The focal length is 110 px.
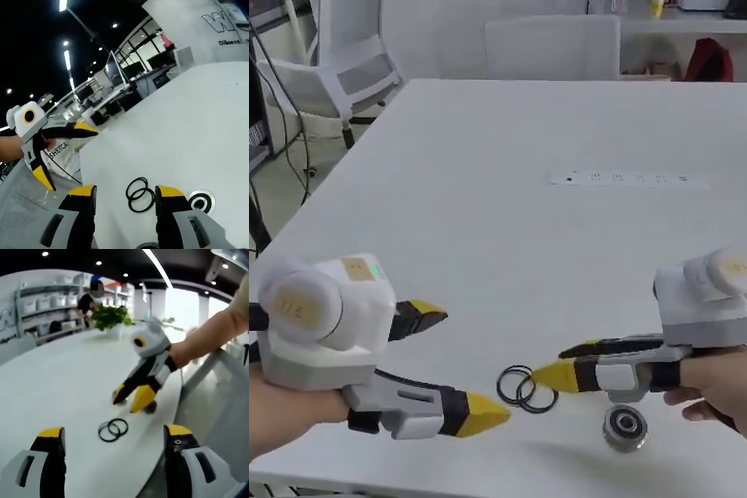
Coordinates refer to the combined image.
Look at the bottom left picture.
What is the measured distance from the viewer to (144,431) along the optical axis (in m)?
0.214

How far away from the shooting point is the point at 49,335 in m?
1.716

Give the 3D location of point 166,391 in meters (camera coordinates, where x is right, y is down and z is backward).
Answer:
(0.136, 0.057, -0.332)

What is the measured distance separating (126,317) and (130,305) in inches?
161.77

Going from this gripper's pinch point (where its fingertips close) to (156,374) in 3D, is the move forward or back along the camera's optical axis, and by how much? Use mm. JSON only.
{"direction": "forward", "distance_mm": 60}

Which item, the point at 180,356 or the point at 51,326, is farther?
the point at 51,326

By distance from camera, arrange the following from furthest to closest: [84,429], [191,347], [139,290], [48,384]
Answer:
1. [139,290]
2. [48,384]
3. [191,347]
4. [84,429]

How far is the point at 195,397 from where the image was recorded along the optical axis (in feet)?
1.068

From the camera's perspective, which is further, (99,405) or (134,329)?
(134,329)

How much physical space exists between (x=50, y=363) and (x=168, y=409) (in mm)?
571

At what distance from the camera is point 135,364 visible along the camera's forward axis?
0.487 m

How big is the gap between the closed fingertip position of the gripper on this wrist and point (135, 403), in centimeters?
5.1

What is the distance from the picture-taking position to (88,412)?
0.824 ft

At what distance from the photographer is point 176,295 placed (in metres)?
3.735

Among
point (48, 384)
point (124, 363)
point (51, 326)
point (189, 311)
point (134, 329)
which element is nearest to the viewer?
point (48, 384)

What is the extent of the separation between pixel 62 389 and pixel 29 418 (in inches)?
5.82

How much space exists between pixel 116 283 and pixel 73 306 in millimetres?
2582

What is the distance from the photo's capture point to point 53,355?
592 millimetres

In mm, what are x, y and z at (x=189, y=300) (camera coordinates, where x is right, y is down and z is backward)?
(3073, -3285, -3506)

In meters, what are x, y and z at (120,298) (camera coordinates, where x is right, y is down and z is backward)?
(-0.088, -2.820, -3.499)

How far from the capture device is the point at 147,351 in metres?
0.234

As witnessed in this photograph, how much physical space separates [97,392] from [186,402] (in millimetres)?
302

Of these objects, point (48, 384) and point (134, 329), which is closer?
point (48, 384)

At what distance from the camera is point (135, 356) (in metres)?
0.565

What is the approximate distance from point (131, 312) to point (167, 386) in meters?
4.888

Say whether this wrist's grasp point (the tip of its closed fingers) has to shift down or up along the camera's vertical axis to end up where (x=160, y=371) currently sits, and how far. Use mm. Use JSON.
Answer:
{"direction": "up", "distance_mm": 66}

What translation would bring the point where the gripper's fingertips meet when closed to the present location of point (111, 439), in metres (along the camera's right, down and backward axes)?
(-0.015, 0.073, -0.081)
